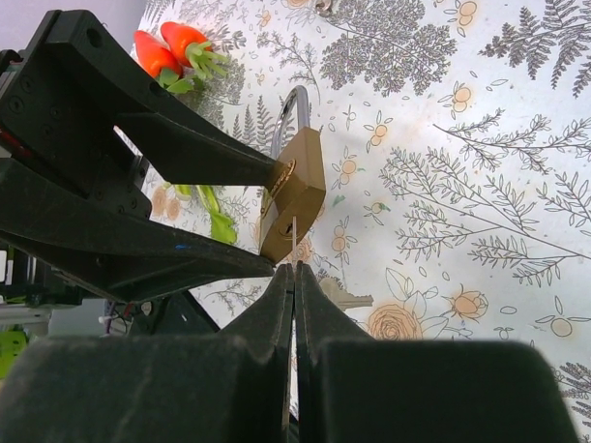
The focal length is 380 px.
In this image, the depth of the spot at 202,188 is roughly 411 millimetres.
Looking through the camera, the spot at 161,73 is about 458 millimetres away.
The spot at 156,82 sits 180 millimetres from the camera.
